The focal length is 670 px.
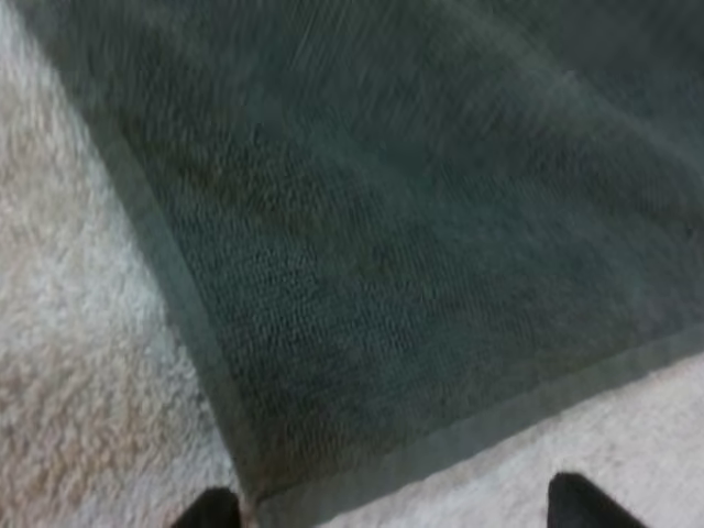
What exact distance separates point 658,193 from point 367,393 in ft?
0.406

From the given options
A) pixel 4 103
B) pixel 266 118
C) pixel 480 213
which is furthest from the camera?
pixel 480 213

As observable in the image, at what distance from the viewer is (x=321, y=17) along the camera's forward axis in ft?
0.611

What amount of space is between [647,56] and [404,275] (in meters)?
0.118

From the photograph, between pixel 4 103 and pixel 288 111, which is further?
pixel 288 111

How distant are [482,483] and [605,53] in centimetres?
14.4

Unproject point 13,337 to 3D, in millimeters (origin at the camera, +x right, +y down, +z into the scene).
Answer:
(-80, 14, 154)

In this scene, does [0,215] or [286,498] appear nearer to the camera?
[0,215]

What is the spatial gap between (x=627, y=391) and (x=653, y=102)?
0.098 m

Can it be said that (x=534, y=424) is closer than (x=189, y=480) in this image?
No

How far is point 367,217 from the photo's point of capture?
18.8 cm

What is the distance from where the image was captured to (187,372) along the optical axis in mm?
172

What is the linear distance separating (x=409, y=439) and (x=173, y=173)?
9.9cm

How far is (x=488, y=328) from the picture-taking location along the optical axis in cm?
20.4

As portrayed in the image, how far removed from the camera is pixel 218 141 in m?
0.172

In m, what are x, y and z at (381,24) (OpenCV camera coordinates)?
(0.004, -0.072, 0.194)

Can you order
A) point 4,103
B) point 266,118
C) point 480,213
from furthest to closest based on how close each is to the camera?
point 480,213 > point 266,118 > point 4,103

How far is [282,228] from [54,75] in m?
0.064

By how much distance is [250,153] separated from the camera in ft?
0.575

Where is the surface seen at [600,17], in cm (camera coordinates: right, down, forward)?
(7.7, -8.5, 22.2)

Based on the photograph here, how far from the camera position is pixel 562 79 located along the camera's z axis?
217 mm

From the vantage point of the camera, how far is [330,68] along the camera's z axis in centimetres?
18.7

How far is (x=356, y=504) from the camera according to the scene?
0.618 ft
